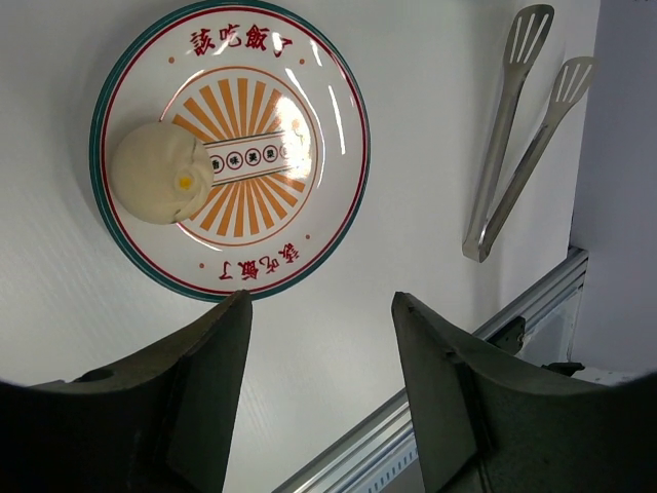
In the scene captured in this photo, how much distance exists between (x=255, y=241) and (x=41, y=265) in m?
0.137

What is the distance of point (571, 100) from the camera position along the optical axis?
18.63 inches

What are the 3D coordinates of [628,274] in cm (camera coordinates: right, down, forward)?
(52.0, 4.2, 68.9)

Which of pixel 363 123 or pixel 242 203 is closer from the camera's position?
pixel 242 203

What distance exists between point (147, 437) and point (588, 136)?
2.464 feet

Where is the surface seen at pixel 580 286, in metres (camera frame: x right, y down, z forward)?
(0.479, 0.068, 0.759)

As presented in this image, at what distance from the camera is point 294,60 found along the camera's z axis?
275 mm

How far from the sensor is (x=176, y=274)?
0.887 ft

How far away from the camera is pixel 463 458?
78 mm

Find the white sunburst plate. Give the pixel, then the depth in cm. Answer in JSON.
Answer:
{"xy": [318, 98], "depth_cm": 29.7}

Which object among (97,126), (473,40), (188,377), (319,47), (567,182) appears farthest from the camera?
(567,182)

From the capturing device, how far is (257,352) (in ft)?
1.158

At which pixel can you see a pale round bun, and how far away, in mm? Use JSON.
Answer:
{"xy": [161, 173], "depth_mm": 218}

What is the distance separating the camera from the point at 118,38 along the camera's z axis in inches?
8.76

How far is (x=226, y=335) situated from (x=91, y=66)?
19.6cm

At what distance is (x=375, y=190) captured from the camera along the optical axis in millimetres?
373

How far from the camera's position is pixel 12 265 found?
22.8 cm

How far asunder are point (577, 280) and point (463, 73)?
0.532 meters
